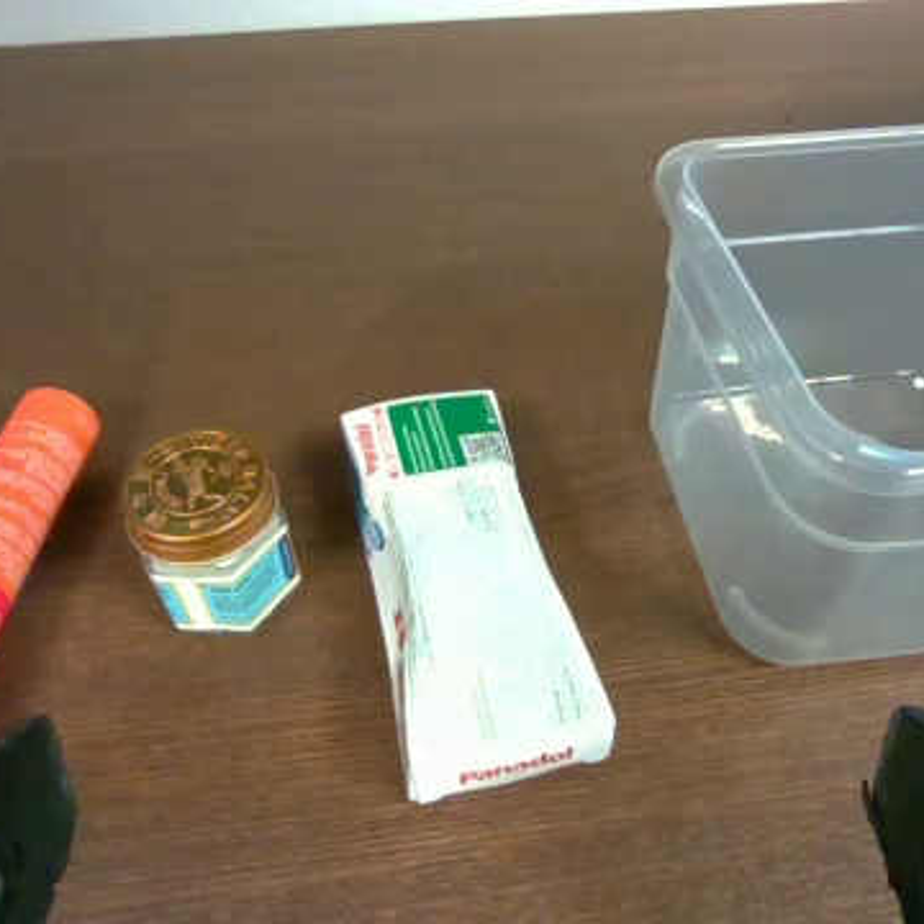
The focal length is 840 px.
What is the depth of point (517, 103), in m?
0.479
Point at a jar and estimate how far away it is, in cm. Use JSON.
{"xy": [206, 524], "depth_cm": 21.5}
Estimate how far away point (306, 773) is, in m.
0.223
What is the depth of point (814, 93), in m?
0.490
